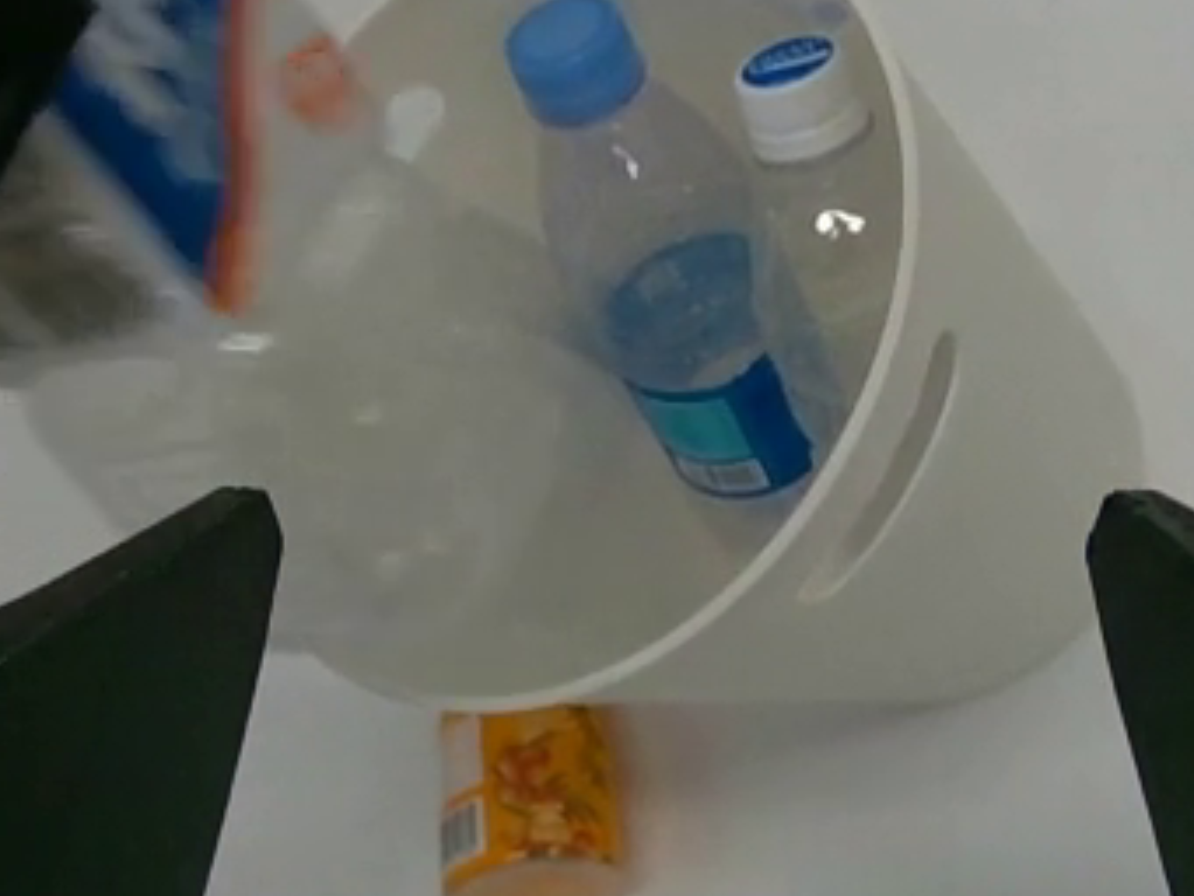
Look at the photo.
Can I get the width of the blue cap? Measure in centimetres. 3.1 cm
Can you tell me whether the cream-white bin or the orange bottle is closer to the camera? the cream-white bin
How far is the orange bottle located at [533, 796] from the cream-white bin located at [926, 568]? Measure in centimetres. 22.1 cm
